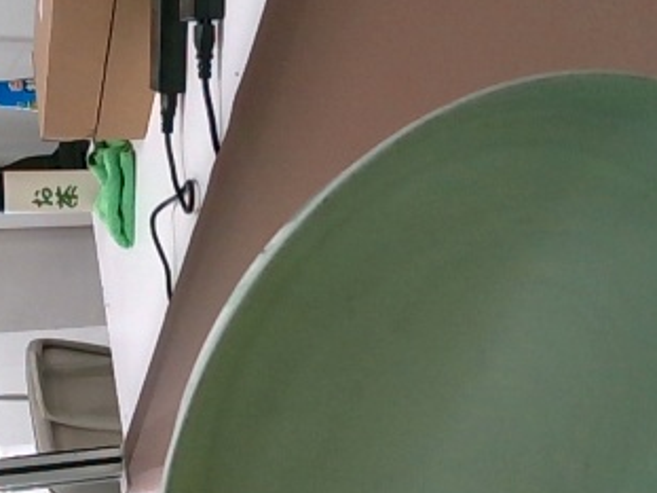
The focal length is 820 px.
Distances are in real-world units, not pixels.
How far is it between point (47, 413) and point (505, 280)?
1.426m

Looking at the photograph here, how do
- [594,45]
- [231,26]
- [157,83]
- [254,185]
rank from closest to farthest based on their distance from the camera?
[594,45], [254,185], [231,26], [157,83]

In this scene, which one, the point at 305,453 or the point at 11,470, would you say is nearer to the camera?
the point at 305,453

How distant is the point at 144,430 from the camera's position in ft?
3.521

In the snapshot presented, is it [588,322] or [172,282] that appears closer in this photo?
[588,322]

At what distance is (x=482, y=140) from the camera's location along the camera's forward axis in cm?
15.6

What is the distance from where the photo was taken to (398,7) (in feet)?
1.388

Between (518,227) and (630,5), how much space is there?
0.501 feet

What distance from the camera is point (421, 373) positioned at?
0.170 metres

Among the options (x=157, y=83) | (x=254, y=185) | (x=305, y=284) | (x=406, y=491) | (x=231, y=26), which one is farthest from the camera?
(x=157, y=83)

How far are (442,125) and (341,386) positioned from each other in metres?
0.054

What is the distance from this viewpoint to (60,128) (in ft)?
3.186

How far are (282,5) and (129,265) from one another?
667mm

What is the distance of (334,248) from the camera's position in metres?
0.154

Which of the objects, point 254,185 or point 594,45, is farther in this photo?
point 254,185

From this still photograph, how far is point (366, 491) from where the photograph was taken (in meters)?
0.172

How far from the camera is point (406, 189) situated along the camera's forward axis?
155 millimetres

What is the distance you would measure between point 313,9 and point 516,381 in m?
0.392

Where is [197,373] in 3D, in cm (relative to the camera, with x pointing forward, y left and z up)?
(14.9, 2.4, -2.3)

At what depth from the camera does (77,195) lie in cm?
122.2

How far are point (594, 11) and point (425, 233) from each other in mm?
176

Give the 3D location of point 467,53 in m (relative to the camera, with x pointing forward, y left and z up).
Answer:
(0.371, -0.060, 0.085)

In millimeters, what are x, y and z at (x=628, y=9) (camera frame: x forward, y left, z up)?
(285, -98, 79)
